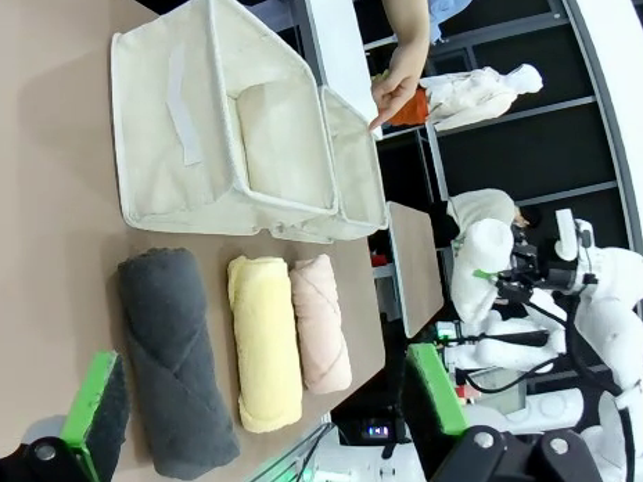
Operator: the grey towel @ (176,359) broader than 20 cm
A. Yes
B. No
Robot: B
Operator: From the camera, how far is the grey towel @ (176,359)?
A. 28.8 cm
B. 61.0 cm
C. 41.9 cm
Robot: C
